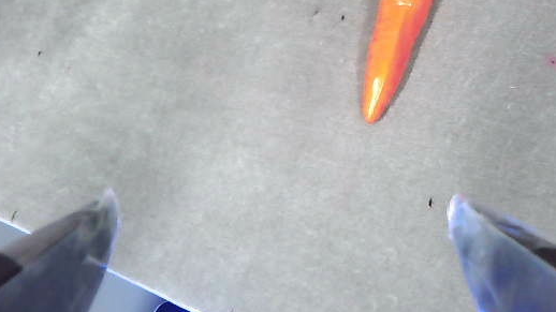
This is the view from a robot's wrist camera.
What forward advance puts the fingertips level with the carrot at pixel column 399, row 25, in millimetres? Approx. 232 millimetres
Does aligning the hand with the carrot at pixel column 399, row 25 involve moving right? Yes
